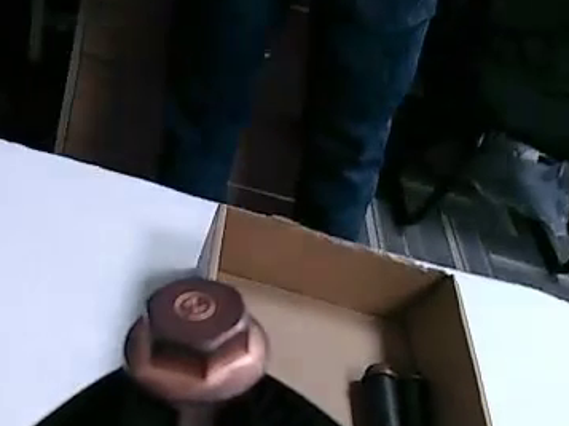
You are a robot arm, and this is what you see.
For this image, is the camera closer to the cardboard box seen at <467, 399> or not, when compared with pixel <190, 115>? Write 1 for yes and 0 for no.
Answer: 1
What depth does the camera see pixel <413, 160> at?
Answer: about 1.99 metres
Find the depth of pixel <493, 120>.
Answer: about 1.60 metres
How far are pixel <558, 276> and the cardboard box seen at <467, 399> from each other?
Answer: about 1.59 metres
depth of pixel <498, 48>
Answer: about 1.65 metres
what is distance between pixel <498, 48> and pixel <493, 120>
Answer: about 0.17 metres
How far would I have to move to get from pixel <525, 246> to pixel <413, 160> in a straight line?
Answer: about 0.36 metres
Give me the depth of pixel <478, 386>.
Answer: about 0.38 metres
